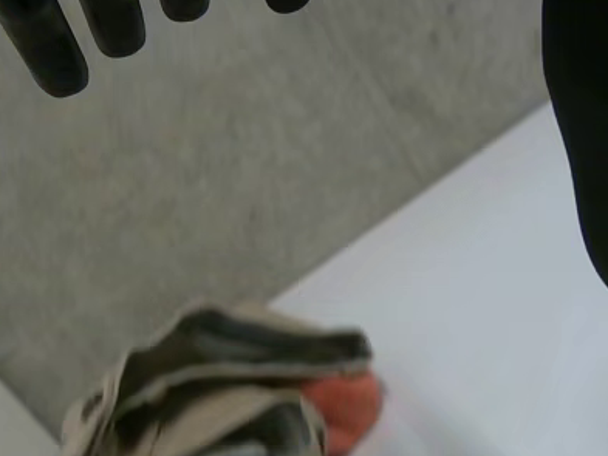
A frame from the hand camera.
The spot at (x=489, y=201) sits 0.598 metres from the camera.
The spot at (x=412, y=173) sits 0.766 metres from the camera.
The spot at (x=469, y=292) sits 0.466 metres from the camera.
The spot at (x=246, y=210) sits 0.741 metres from the camera.
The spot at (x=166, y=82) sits 0.700 metres from the camera.
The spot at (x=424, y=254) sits 0.587 metres from the camera.
